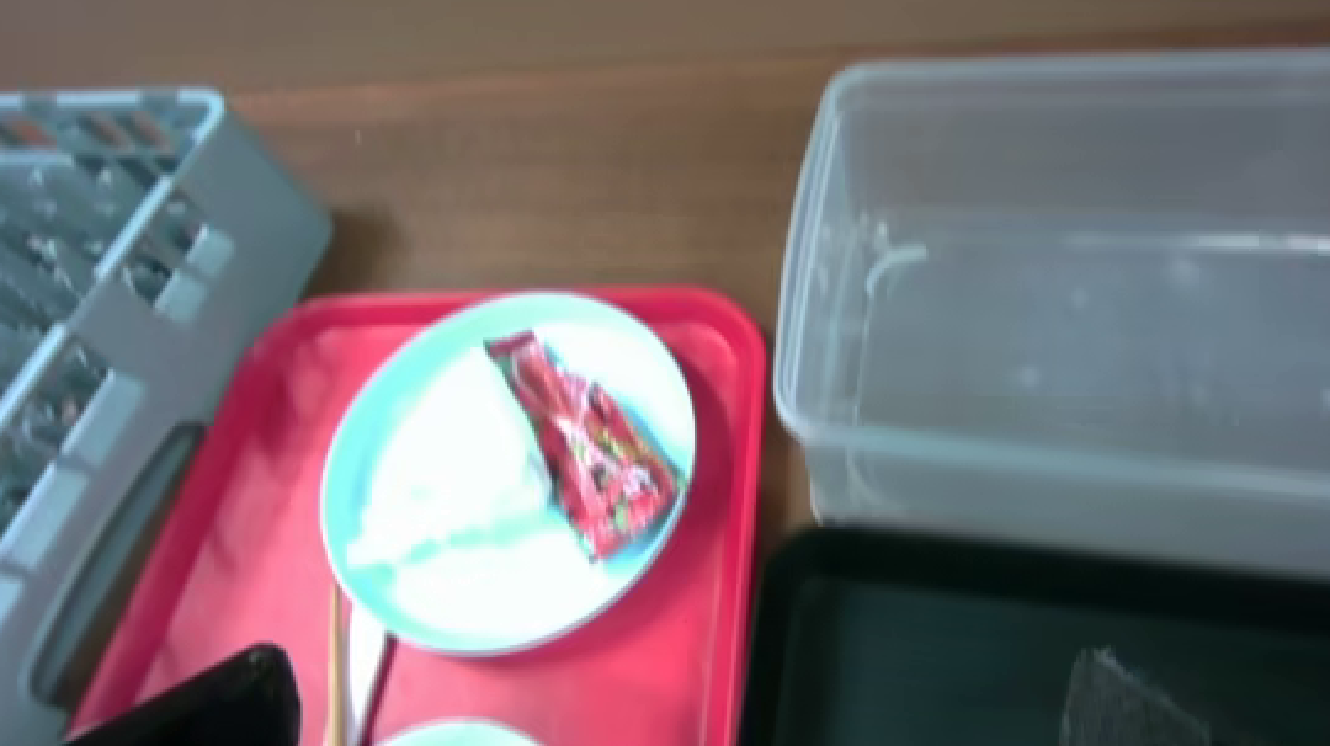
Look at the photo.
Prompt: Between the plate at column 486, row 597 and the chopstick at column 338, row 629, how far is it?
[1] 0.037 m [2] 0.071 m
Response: [2]

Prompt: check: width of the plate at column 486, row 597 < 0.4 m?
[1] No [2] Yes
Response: [2]

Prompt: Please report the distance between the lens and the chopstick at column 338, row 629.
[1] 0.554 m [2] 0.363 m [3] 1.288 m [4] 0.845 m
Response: [2]

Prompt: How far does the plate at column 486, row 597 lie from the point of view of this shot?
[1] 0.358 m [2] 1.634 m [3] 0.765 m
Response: [1]

